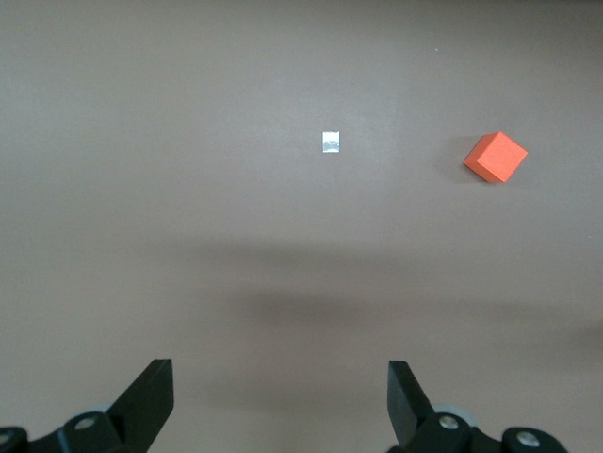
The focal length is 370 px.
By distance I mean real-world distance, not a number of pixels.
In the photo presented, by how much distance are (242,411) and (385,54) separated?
59.3cm

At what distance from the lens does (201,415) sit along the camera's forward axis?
1.981 ft

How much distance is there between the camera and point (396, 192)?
1.763 feet

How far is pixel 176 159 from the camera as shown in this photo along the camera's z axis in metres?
0.540

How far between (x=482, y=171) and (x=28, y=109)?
662 mm

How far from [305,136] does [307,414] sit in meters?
0.444

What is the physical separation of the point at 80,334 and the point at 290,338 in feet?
1.123

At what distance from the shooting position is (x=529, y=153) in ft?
1.714

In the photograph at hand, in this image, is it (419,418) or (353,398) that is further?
(353,398)

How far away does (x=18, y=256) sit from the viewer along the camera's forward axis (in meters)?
0.571

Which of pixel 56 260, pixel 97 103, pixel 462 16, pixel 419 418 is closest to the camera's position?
pixel 419 418

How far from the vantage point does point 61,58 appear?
1.715ft

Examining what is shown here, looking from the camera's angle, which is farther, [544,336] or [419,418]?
[544,336]

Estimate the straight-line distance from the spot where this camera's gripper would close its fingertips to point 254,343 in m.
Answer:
0.438

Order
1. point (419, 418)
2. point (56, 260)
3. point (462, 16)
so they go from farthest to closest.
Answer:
point (56, 260), point (462, 16), point (419, 418)

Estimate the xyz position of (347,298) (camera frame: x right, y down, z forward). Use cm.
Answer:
(6.6, 10.5, 56.5)

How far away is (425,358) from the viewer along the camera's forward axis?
0.575 meters

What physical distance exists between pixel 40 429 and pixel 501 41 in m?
0.947

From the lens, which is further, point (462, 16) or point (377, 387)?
point (377, 387)

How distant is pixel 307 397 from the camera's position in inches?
23.34

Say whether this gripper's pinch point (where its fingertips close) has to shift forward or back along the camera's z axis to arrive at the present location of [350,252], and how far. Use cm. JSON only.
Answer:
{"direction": "forward", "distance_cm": 38.9}

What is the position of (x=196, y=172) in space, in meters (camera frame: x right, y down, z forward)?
(-0.160, -0.087, 0.542)

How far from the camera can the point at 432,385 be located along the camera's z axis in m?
0.582

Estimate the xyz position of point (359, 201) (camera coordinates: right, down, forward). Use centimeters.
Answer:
(8.1, -4.3, 54.1)

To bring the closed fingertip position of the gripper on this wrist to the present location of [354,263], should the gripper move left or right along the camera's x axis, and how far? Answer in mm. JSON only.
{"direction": "right", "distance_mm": 87}

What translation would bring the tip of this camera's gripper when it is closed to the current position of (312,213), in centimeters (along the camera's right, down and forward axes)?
(2.2, -8.7, 38.2)

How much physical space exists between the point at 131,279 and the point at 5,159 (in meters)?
0.260
